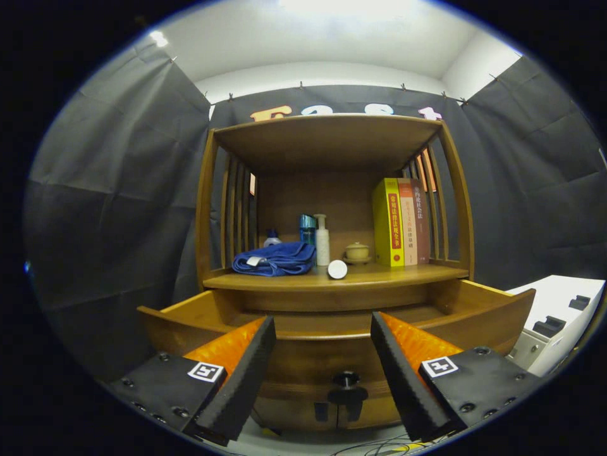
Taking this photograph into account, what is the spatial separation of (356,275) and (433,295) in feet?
0.72

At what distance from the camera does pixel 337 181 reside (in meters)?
0.75

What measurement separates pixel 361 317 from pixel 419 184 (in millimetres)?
458

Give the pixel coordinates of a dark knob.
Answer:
(346, 379)

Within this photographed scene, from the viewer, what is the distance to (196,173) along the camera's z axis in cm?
107.2

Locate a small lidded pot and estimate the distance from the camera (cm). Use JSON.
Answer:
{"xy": [356, 251], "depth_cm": 62.6}

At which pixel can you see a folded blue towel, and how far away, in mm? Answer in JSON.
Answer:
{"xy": [274, 258], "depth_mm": 488}

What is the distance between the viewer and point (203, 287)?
382 mm

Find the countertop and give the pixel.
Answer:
(404, 273)

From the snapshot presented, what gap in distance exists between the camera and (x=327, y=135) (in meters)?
0.48

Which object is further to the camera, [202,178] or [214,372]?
[202,178]

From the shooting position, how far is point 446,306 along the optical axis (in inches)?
13.71

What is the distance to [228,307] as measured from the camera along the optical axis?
0.43m

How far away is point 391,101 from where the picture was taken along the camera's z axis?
1.14 metres

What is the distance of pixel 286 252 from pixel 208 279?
0.20m

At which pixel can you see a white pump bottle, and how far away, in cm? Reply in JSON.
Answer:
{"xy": [322, 239], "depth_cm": 67.9}

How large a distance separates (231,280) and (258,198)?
0.44m

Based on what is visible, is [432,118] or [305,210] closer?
[305,210]

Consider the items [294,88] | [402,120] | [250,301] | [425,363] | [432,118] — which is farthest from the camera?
[294,88]

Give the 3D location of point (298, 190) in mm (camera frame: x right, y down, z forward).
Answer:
(-19, -161, 762)

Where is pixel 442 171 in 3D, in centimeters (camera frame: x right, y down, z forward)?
(76.9, -37.5, 93.5)

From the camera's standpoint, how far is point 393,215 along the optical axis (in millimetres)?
534
